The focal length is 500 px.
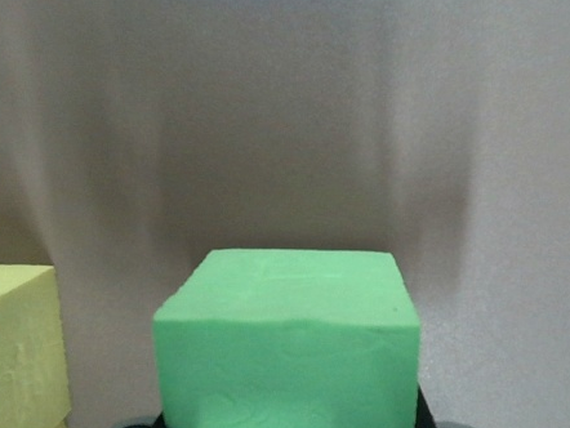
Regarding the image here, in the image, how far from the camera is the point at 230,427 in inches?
4.47

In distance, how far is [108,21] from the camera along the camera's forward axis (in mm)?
168

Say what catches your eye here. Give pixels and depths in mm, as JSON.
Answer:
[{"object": "green block", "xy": [288, 389], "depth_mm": 110}]

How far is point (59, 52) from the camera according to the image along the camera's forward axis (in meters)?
0.17

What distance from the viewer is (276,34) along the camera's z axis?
0.532 ft

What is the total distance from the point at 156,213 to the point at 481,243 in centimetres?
11.4

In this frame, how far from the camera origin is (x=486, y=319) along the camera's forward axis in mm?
173

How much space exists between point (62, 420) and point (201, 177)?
0.11 m

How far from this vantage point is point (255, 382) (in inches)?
4.33

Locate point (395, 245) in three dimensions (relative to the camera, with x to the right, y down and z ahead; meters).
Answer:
(0.039, 0.011, 0.171)

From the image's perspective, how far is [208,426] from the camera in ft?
0.38

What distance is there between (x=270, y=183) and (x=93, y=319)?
0.08m

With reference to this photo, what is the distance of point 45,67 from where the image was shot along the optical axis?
174mm

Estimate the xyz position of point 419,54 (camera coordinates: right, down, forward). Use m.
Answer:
(0.043, -0.051, 0.158)

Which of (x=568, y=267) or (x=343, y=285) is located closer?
(x=343, y=285)

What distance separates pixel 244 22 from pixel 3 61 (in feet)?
0.27

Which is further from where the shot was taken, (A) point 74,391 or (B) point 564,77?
(A) point 74,391

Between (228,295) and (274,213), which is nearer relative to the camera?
(228,295)
